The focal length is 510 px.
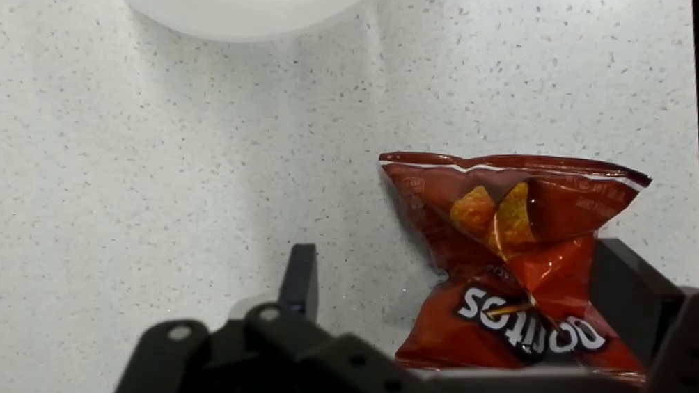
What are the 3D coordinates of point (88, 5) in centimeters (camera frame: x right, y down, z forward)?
(-16.9, -12.4, 33.8)

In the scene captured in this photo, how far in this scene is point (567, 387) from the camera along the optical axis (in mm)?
92

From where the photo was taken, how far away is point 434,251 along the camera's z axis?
28.4 cm

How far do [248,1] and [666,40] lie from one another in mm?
225

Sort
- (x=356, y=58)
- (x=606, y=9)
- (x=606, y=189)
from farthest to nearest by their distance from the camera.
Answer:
1. (x=356, y=58)
2. (x=606, y=9)
3. (x=606, y=189)

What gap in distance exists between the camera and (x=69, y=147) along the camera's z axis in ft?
1.200

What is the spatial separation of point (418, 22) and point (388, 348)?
0.208m

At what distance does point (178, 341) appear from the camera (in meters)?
0.104

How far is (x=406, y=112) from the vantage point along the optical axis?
0.999 feet

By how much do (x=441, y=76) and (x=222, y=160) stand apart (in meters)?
0.151

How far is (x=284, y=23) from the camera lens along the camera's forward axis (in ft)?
0.738

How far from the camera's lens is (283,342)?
0.342ft

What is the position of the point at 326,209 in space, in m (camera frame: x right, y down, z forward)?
(-0.015, 0.009, 0.330)

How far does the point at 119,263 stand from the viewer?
37.8cm

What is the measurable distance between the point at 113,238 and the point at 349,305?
181mm

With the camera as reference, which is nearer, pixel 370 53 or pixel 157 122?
pixel 370 53

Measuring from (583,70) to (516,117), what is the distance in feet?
0.136

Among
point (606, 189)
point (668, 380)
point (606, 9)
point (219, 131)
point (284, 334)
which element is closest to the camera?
point (668, 380)

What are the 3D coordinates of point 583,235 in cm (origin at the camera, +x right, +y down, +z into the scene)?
(12.0, 2.0, 25.9)

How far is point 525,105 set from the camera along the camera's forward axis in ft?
0.945

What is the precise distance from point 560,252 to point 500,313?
0.044 m

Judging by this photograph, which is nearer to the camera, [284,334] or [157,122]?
[284,334]

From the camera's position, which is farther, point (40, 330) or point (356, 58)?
point (40, 330)
